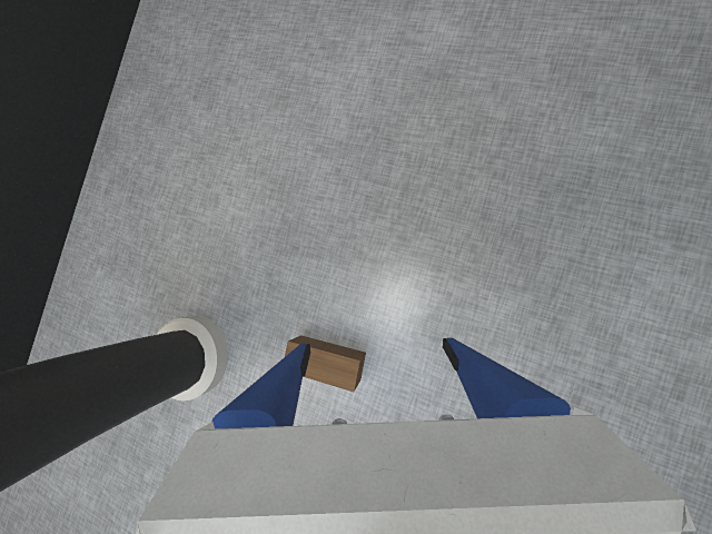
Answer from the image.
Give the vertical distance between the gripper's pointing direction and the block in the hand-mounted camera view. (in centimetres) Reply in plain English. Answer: Estimate: 6.9 centimetres down.
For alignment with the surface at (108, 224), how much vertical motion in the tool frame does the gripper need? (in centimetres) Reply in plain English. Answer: Estimate: 3.4 centimetres up.
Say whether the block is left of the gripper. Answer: Yes
